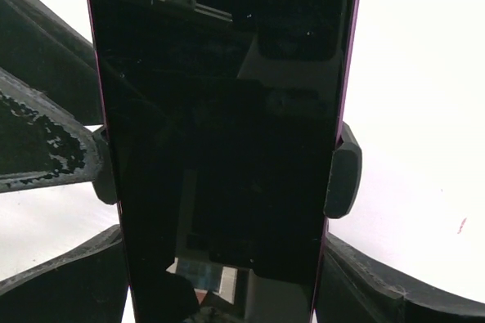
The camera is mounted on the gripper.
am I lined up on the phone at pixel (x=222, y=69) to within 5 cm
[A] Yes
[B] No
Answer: [B]
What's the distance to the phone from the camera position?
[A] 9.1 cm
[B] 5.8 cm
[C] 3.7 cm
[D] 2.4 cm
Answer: [A]
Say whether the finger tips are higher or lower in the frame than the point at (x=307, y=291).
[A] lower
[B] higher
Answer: [B]
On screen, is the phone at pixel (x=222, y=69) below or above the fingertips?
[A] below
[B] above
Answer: [B]
